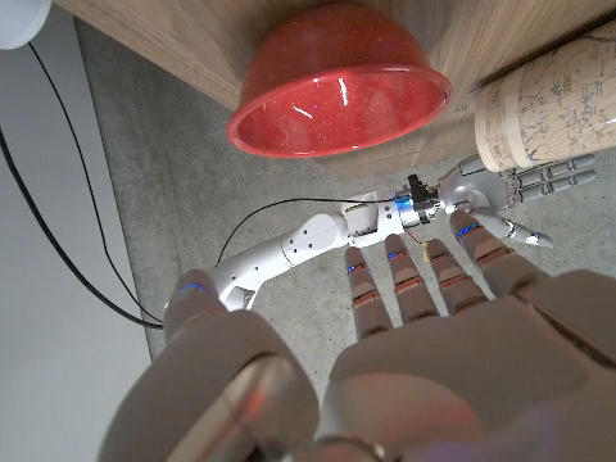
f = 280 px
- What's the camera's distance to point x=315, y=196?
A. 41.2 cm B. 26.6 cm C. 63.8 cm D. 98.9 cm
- D
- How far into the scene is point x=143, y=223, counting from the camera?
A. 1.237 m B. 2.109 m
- A
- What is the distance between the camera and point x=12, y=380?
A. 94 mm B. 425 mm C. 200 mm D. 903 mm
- D
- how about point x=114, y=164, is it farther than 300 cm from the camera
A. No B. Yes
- A
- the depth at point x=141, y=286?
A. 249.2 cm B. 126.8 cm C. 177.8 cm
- B
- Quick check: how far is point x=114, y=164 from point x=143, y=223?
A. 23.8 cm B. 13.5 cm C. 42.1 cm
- A
